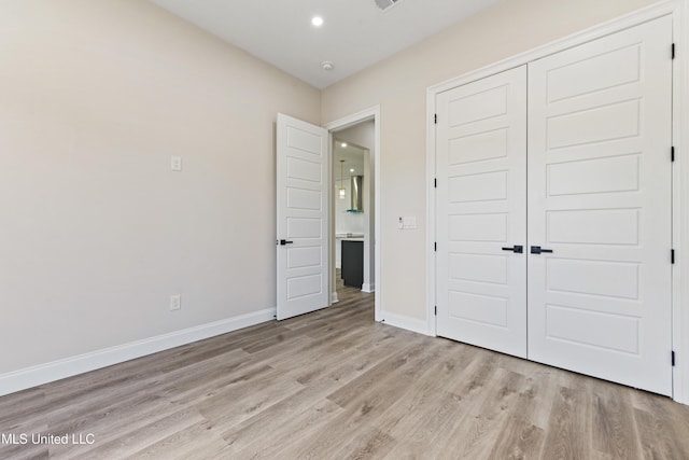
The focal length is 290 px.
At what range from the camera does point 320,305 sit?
3805 mm

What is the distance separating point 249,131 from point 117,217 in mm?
1548

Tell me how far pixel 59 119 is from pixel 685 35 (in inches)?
166

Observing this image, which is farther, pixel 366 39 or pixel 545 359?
pixel 366 39

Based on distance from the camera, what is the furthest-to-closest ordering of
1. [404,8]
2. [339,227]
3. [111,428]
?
1. [339,227]
2. [404,8]
3. [111,428]

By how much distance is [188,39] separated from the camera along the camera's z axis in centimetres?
276

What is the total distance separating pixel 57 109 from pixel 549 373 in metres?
4.11

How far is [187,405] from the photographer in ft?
5.82

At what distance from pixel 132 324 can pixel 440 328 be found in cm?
277

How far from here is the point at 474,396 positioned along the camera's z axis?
6.08 ft

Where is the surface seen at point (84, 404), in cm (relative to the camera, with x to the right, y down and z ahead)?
(-162, 109, 179)

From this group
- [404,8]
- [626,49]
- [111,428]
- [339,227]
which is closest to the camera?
[111,428]

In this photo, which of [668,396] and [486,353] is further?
[486,353]

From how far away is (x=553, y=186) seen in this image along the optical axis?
7.30 ft

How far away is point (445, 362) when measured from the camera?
233 cm

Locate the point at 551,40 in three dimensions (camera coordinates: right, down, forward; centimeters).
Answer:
(161, -148, 223)

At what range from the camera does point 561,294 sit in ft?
7.21

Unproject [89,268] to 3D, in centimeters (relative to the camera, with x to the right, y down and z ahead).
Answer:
(-195, 30, 220)

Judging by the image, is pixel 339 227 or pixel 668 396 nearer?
pixel 668 396

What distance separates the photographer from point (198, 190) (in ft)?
9.25

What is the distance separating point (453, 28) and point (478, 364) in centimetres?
305

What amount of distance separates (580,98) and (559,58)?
37cm

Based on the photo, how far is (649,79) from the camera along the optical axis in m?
1.88
